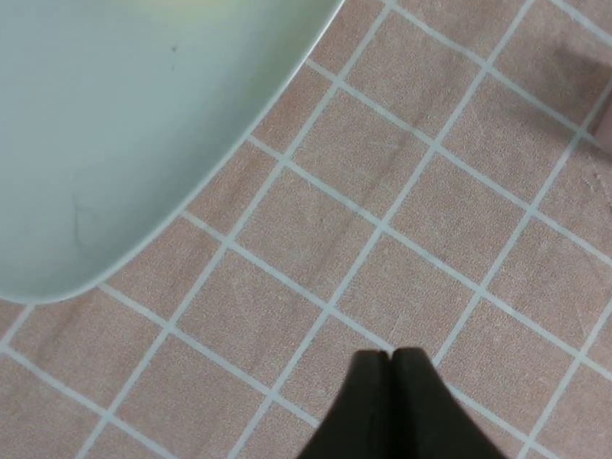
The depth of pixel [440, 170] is 0.257 m.
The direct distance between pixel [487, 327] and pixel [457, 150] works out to 0.072 m.
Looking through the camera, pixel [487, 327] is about 0.255 m away.
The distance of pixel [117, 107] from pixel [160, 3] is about 0.045 m.
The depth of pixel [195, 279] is 0.258 m.
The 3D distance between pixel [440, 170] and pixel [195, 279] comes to 0.106 m.
